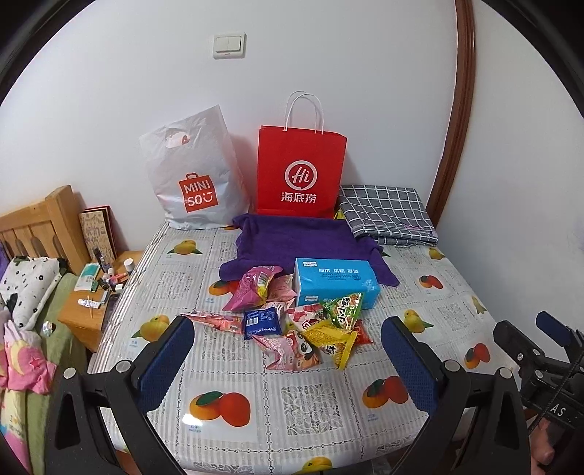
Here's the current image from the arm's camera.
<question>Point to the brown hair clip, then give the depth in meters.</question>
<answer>Not in the image.</answer>
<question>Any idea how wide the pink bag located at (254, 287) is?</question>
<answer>About 0.057 m.</answer>
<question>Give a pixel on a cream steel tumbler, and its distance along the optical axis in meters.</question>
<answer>Not found.</answer>
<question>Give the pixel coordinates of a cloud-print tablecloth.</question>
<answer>No cloud-print tablecloth in view.</answer>
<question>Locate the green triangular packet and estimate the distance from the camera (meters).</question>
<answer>(345, 309), 0.348 m</answer>
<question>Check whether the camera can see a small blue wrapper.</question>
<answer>Yes.</answer>
